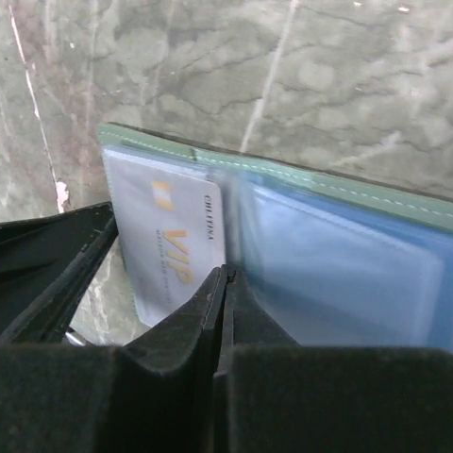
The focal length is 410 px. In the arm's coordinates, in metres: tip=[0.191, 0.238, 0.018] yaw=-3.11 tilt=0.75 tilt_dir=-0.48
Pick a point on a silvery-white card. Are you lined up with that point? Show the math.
Silvery-white card: pixel (167, 202)
Going straight down, the gripper lands at: (242, 265)
Offset right in the picture ≈ -0.029 m
Offset up in the picture ≈ 0.020 m
Picture right, in the arm's axes = (cos(yaw), sin(yaw)) = (cos(-3.11), sin(-3.11)) = (-1.000, -0.032)
Picture up, in the arm's axes = (-sin(yaw), cos(yaw)) = (0.032, -1.000)
Move = offset right * picture right + offset up * picture up = -0.029 * (-1.000, -0.032) + 0.020 * (0.032, -1.000) = (0.030, -0.019) m
Target = tip + move = (0.191, 0.238) + (0.030, -0.019) = (0.221, 0.219) m
Length of the move = sqrt(0.030^2 + (-0.019)^2) = 0.036 m
Lined up (within 0.02 m)? 0.036 >= 0.02, so no
